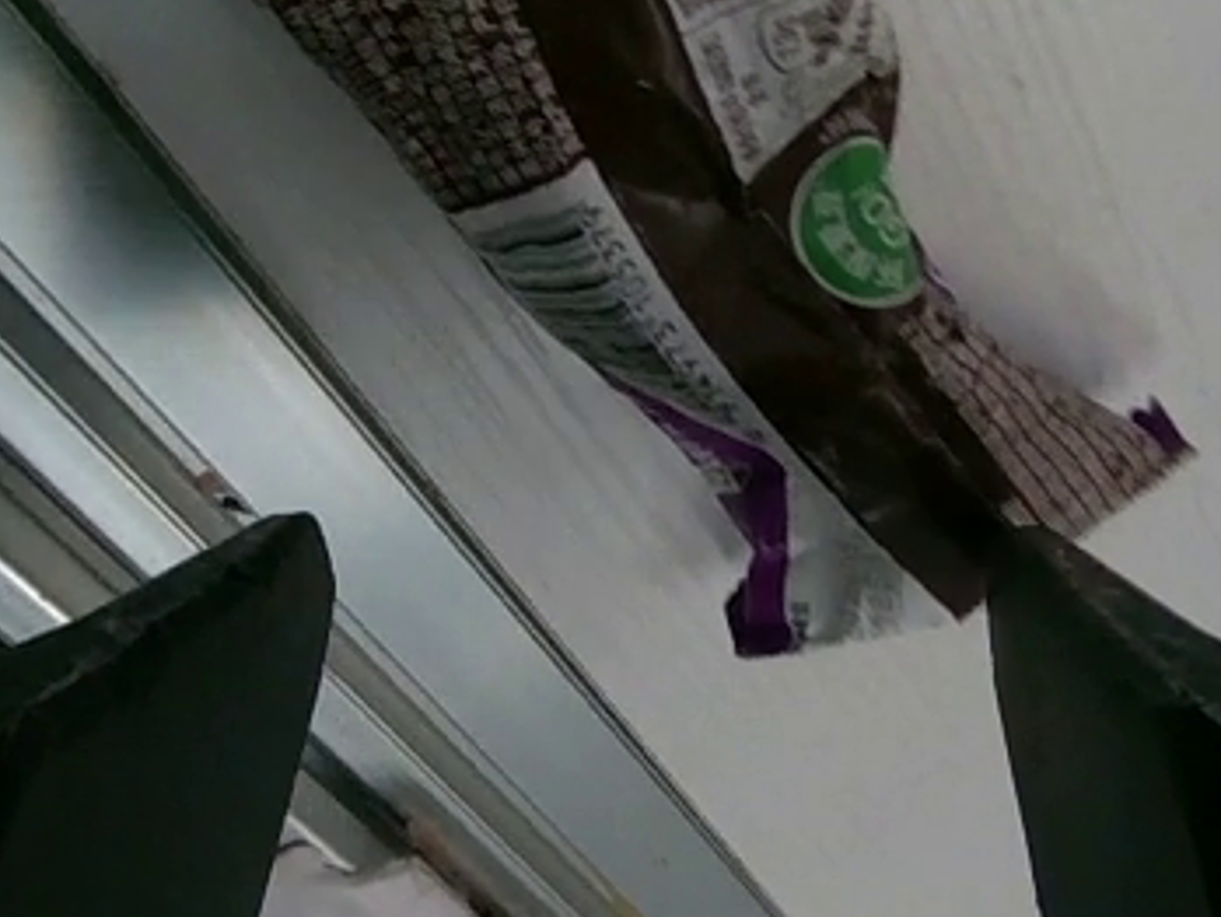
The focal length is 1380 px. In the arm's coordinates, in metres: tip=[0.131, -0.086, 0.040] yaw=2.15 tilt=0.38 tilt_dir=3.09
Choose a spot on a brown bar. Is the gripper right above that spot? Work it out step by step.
Brown bar: pixel (659, 138)
Where the gripper would land: (611, 416)
Offset right in the image ≈ 0.003 m
Offset up in the image ≈ 0.046 m
Image right, in the arm's axes = (cos(yaw), sin(yaw)) = (cos(2.15), sin(2.15)) = (-0.547, 0.837)
Image up, in the arm's axes = (-sin(yaw), cos(yaw)) = (-0.837, -0.547)
Move = offset right × image right + offset up × image up = 0.003 × (-0.547, 0.837) + 0.046 × (-0.837, -0.547) = (-0.040, -0.023) m
New position = tip + move = (0.131, -0.086) + (-0.040, -0.023) = (0.091, -0.109) m
Length of the move = √((-0.040)² + (-0.023)²) = 0.046 m
Lined up (within 0.02 m)? 0.046 ≥ 0.02, so no
